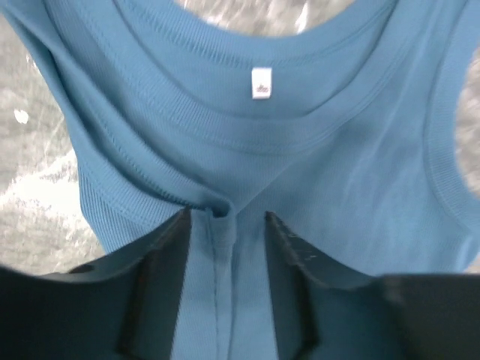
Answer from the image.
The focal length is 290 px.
**Question:** When the armhole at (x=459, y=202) is dragged toward the photo's centre, which side of it leads, right or left?
**Answer:** left

**Question:** To drag a cursor across this photo from the armhole to the small white tag at (x=260, y=74), which way would you move the mouse, right or left?
**Answer:** left

**Question:** Suppose you tipped the photo onto its side so its top edge faced right. Which of the small white tag at (x=260, y=74) or the armhole would sit nearer the right edge?
**Answer:** the small white tag

